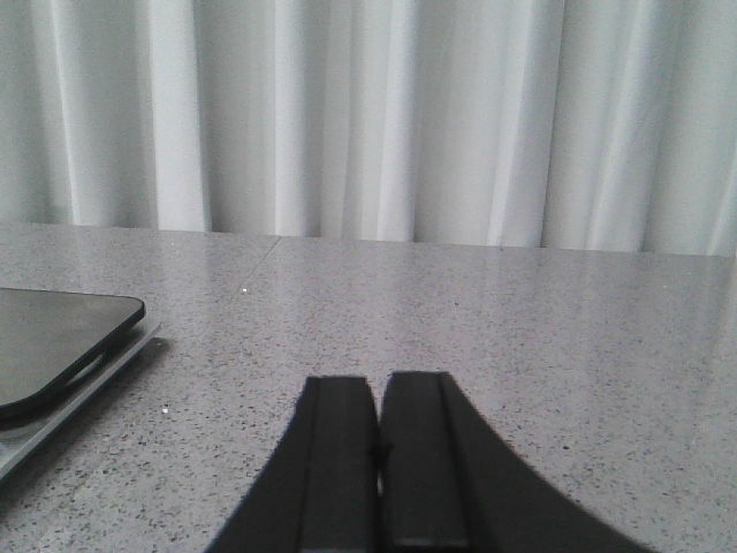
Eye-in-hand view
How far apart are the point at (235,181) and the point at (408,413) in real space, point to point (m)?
Straight line: 0.664 metres.
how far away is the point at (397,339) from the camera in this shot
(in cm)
That's 43.7 centimetres.
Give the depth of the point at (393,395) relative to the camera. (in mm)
The point at (393,395) sits about 101 millimetres away.
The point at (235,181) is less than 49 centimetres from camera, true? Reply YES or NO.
NO.
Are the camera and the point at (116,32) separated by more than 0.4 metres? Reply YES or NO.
YES.
